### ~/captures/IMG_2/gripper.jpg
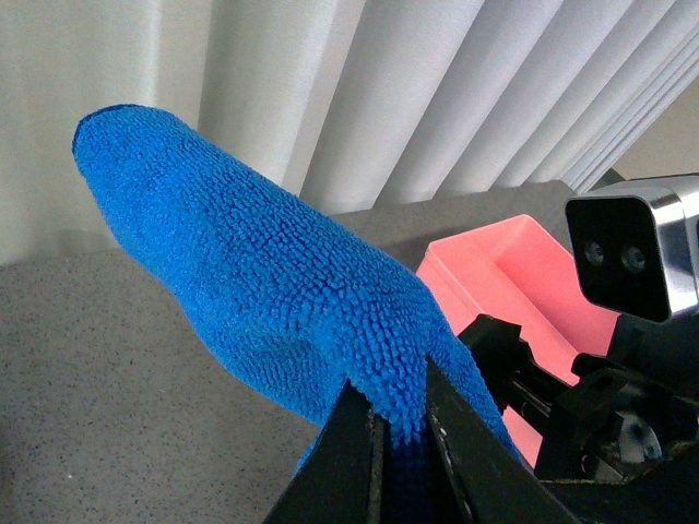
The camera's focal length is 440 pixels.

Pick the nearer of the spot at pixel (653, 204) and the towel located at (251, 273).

The towel located at (251, 273)

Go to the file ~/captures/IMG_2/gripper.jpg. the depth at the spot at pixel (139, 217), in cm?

13cm

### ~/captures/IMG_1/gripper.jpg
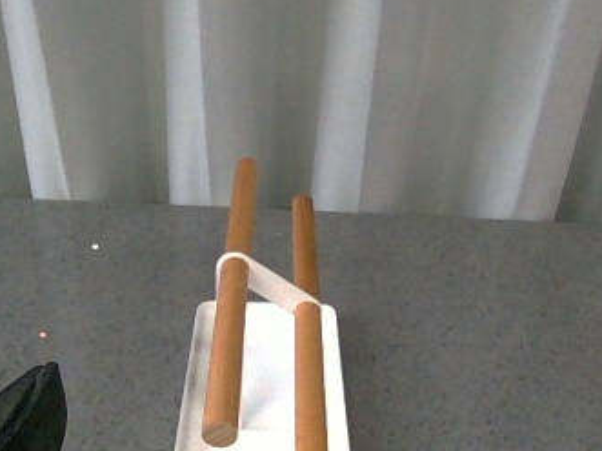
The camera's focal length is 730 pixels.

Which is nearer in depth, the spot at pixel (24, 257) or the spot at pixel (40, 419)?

The spot at pixel (40, 419)

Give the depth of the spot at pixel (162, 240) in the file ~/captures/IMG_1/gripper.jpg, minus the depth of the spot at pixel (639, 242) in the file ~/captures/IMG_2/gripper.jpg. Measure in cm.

52cm

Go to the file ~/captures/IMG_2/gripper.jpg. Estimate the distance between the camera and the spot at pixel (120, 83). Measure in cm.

37cm

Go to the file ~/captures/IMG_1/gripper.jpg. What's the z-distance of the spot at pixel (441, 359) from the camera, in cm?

54cm

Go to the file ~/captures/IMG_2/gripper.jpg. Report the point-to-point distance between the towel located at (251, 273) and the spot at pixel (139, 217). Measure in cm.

5cm

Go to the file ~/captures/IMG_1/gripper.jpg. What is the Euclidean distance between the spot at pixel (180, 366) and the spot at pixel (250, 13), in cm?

31cm

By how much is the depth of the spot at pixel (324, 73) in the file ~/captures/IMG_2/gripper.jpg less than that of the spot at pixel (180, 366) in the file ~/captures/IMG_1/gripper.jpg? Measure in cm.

7cm

